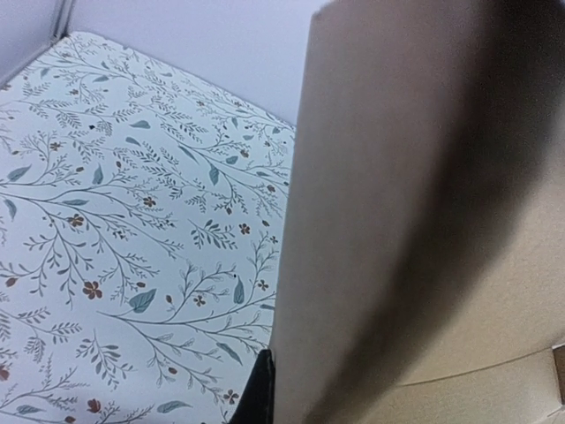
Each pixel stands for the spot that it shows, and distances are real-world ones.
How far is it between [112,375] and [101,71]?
440mm

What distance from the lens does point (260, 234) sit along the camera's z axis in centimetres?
40.3

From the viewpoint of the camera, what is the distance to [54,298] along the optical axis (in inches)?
8.09

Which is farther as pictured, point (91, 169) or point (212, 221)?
point (212, 221)

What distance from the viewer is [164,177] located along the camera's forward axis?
0.361 metres

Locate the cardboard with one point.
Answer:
(414, 220)

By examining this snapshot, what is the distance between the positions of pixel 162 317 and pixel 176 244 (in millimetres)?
86

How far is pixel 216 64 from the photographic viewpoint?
535mm

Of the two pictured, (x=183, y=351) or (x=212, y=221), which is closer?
(x=183, y=351)

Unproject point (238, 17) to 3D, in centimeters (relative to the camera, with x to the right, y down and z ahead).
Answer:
(-7.4, -34.3, 46.5)

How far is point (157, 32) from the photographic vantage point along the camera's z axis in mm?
468

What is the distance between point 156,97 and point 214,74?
0.157 m

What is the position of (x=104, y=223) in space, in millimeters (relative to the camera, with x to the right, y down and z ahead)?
(-182, 17, 277)

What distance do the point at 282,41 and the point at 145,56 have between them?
0.863 ft

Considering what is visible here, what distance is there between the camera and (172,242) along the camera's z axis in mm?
316

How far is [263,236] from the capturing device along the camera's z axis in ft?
1.325

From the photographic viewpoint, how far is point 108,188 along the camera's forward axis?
0.991ft

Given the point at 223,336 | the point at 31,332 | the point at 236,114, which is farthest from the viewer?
the point at 236,114
